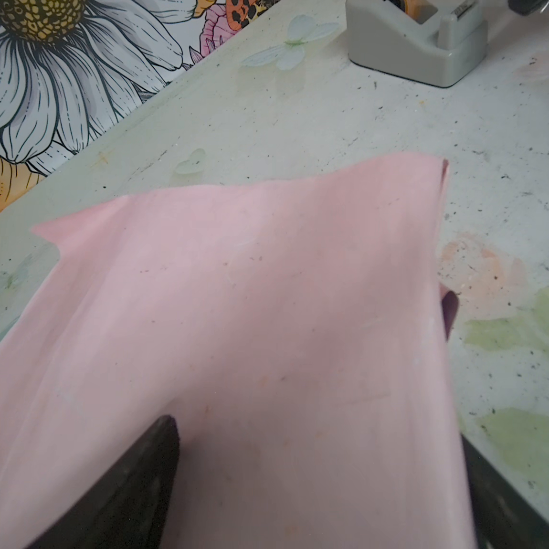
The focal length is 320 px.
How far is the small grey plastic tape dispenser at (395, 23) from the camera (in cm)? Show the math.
Actual size ≈ 12.0 cm
Edge pixels: (346, 10), (486, 48)
Apparent size = √((486 − 346)² + (48 − 10)²) = 145 px
Distance = focal length × actual size ÷ apparent size = 320 × 12.0 ÷ 145 = 26.5 cm
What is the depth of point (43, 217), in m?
0.340
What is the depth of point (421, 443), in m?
0.070
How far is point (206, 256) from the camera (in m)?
0.133
